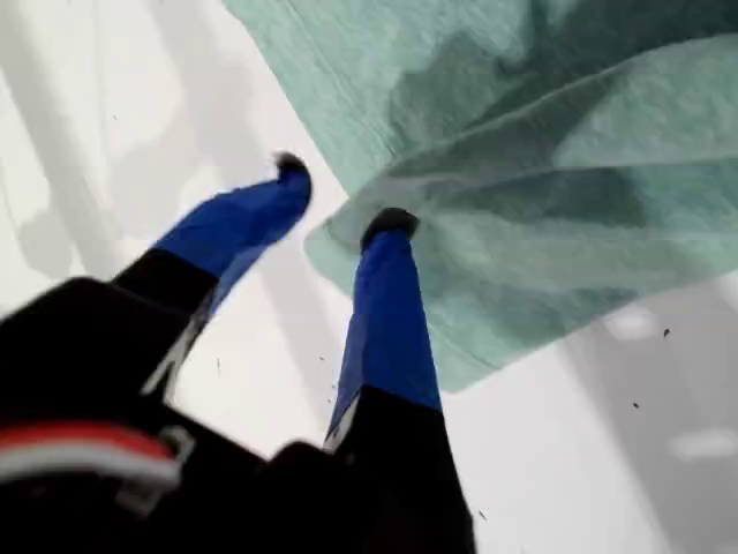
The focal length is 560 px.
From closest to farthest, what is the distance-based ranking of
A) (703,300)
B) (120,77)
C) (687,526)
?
1. (703,300)
2. (687,526)
3. (120,77)

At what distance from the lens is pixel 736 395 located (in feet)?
0.638

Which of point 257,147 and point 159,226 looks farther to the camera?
point 159,226

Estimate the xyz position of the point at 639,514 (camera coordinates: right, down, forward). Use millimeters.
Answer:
(111, 96, 232)

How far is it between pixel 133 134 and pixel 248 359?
0.153 meters

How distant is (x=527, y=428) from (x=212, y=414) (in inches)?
9.29

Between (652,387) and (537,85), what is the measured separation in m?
0.117

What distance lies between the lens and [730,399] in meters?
0.196

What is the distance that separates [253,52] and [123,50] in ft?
0.333

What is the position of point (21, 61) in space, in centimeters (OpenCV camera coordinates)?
(-23.4, -14.7, 38.9)

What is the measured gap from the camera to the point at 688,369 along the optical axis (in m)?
0.200

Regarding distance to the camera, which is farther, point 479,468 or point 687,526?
point 479,468

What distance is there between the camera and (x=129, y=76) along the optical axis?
1.068 feet

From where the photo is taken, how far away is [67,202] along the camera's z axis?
41.7 centimetres

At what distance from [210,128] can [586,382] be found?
22.2 centimetres

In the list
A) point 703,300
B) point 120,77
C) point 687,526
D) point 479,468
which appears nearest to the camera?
point 703,300

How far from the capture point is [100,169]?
0.376 meters

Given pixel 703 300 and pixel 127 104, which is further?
pixel 127 104

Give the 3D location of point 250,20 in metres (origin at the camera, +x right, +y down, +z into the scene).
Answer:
(-0.051, -0.115, 0.254)

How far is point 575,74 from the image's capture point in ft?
0.598

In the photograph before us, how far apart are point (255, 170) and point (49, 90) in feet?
0.627

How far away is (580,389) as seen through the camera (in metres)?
0.228

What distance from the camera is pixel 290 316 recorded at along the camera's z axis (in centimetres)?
31.6
